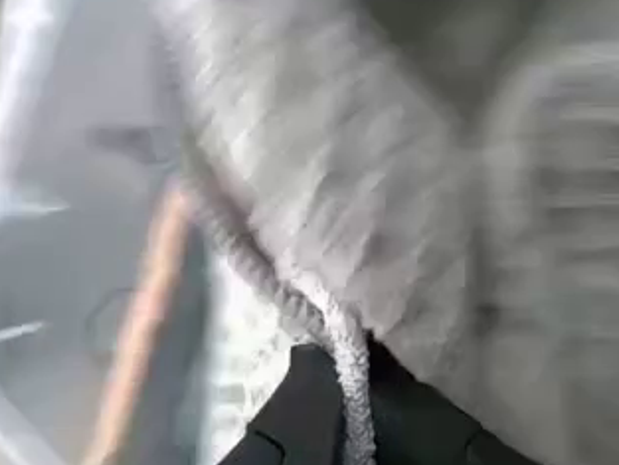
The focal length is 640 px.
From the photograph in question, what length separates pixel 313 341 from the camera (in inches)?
4.16

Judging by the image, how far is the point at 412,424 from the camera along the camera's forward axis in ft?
0.245

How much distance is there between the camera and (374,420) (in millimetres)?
82

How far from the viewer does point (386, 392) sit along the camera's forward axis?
8.5cm

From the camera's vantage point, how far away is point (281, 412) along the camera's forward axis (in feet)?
0.254
